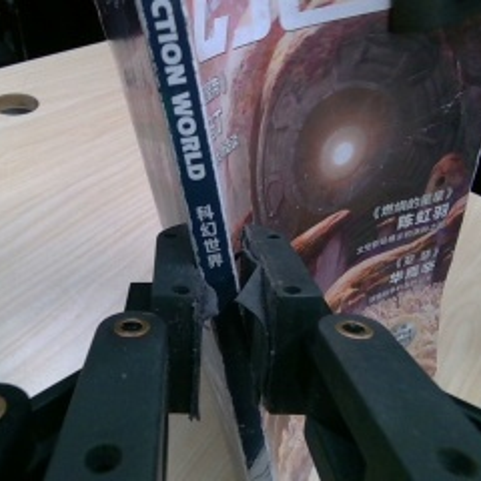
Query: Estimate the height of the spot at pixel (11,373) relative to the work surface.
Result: 0.0 cm
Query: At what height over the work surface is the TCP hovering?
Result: 14.9 cm
